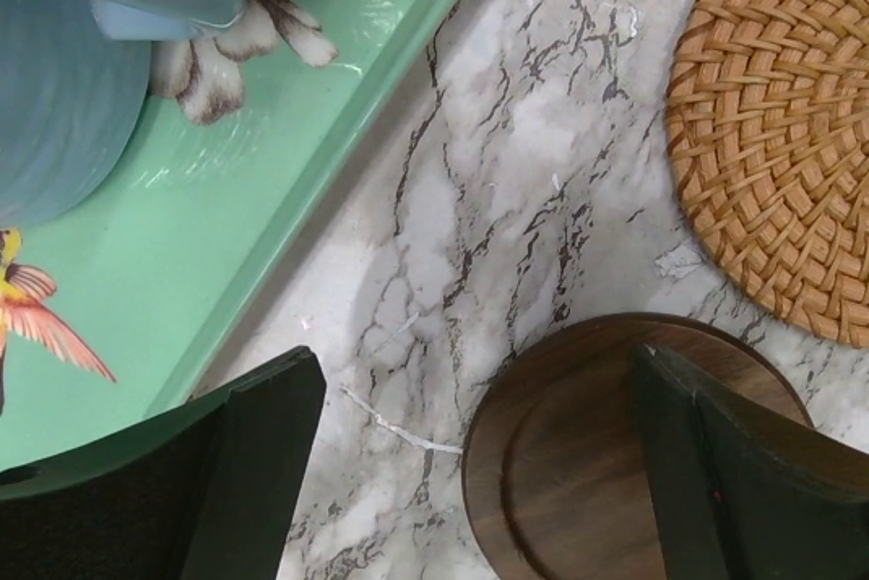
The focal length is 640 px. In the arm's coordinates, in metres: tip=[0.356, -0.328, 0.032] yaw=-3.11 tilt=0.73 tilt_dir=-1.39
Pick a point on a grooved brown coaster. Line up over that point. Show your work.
Grooved brown coaster: pixel (556, 483)
Where the gripper would land: (485, 343)
Error right in the picture ≈ 0.019 m
Error up in the picture ≈ -0.035 m
Picture right, in the arm's axes = (cos(yaw), sin(yaw)) = (cos(-3.11), sin(-3.11)) = (-1.000, -0.032)
Picture up, in the arm's axes = (-sin(yaw), cos(yaw)) = (0.032, -1.000)
Move = error right × picture right + error up × picture up = 0.019 × (-1.000, -0.032) + (-0.035) × (0.032, -1.000) = (-0.020, 0.034) m
Target = tip + move = (0.356, -0.328) + (-0.020, 0.034) = (0.336, -0.294) m
Distance to move = √((-0.020)² + 0.034²) = 0.039 m
Already lined up (within 0.02 m)? 0.039 ≥ 0.02, so no
